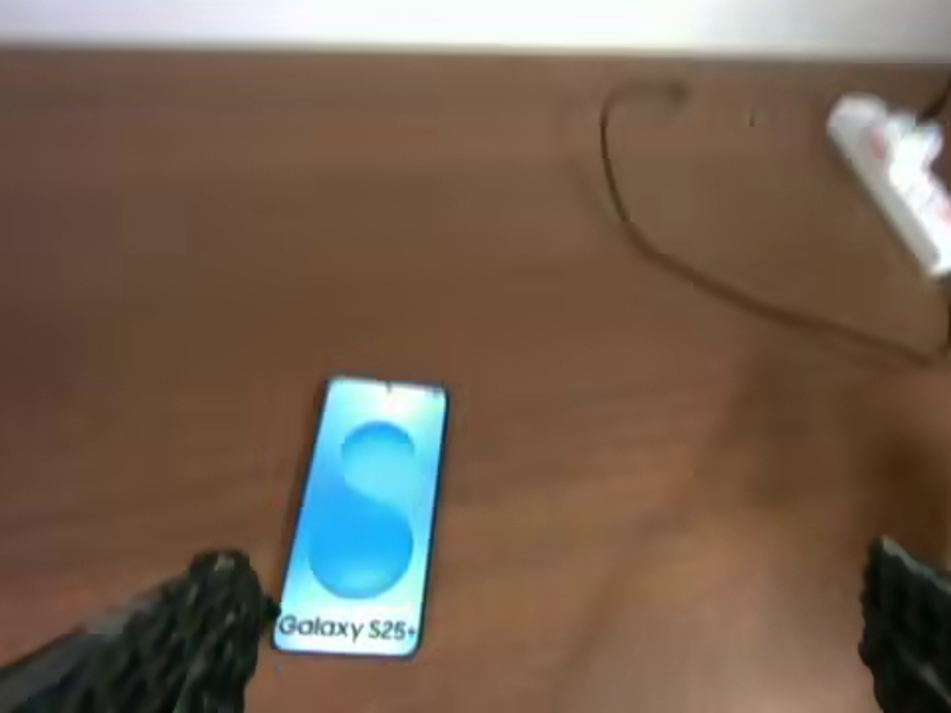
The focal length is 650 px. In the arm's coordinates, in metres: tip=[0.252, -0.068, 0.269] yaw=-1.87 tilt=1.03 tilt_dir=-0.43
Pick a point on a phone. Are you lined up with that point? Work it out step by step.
Phone: pixel (353, 597)
Where the gripper would land if lowered vertically: (442, 705)
Offset right in the picture ~ -0.053 m
Offset up in the picture ~ 0.049 m
Picture right, in the arm's axes = (cos(yaw), sin(yaw)) = (cos(-1.87), sin(-1.87)) = (-0.295, -0.956)
Picture up, in the arm's axes = (-sin(yaw), cos(yaw)) = (0.956, -0.295)
Move = offset right * picture right + offset up * picture up = -0.053 * (-0.295, -0.956) + 0.049 * (0.956, -0.295) = (0.062, 0.036) m
Target = tip + move = (0.252, -0.068) + (0.062, 0.036) = (0.314, -0.032) m
Length of the move = sqrt(0.062**2 + 0.036**2) = 0.072 m
Lined up (within 0.02 m)? 0.072 >= 0.02, so no
